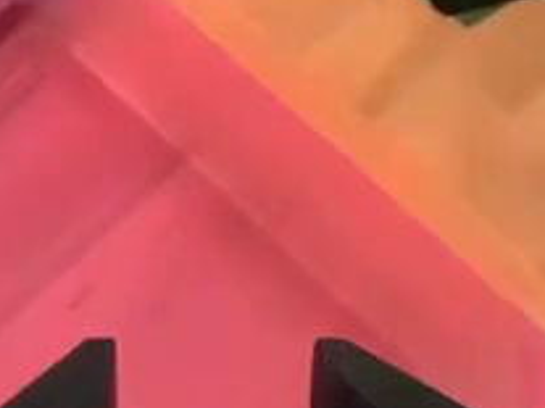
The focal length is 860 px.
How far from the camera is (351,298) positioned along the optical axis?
0.34 meters

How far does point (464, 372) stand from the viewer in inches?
13.00

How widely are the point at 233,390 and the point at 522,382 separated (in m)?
0.10

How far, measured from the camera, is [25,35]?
355mm

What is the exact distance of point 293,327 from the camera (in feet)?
1.10

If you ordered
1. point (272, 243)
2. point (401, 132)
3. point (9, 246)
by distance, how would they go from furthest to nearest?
point (401, 132) → point (272, 243) → point (9, 246)

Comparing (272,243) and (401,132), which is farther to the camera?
(401,132)

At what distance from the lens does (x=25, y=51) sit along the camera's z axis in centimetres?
35.3

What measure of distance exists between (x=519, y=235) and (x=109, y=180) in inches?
6.82

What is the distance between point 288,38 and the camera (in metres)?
0.39

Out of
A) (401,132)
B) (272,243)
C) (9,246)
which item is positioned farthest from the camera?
(401,132)

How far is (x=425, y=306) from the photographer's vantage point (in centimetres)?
31.9

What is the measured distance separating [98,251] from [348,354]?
0.787 ft

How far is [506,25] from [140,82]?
6.96 inches

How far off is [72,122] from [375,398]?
28.0 cm

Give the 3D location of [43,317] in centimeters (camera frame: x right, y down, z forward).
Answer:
(-8.7, 4.3, 31.5)

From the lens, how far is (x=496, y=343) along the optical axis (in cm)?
30.3

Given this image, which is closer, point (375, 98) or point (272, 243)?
point (272, 243)

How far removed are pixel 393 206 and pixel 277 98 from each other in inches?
2.12

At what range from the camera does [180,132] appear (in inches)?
13.84

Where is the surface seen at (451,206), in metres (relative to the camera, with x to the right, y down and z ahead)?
(0.072, 0.001, 0.367)

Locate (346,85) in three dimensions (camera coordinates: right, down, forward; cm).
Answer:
(3.0, -5.1, 38.3)
